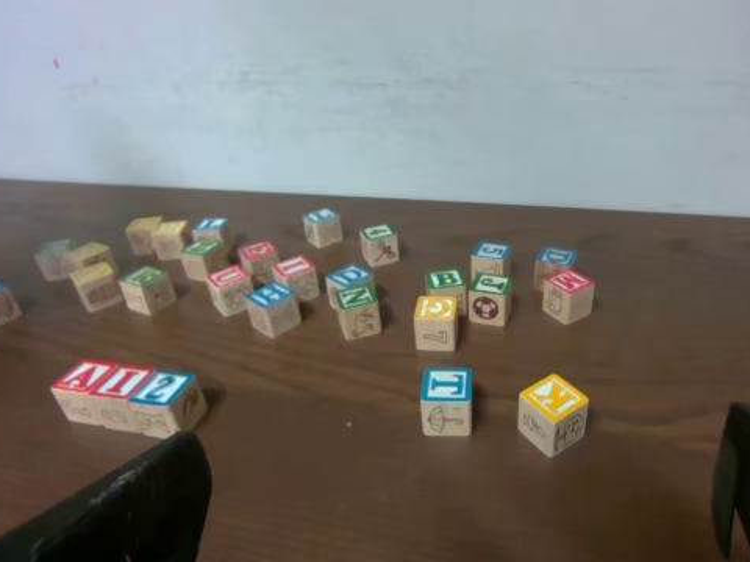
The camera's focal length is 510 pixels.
<question>Give the horizontal offset in the image from the fingertips to the yellow block at pixel column 552, row 395. Use centimeters. No need to be exact. Return JSON. Count right as positive.</question>
<answer>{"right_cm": 6}</answer>
<question>gripper pushed 10cm where it points... still short of the yellow block at pixel column 552, row 395? Return JSON.</question>
<answer>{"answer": true}</answer>
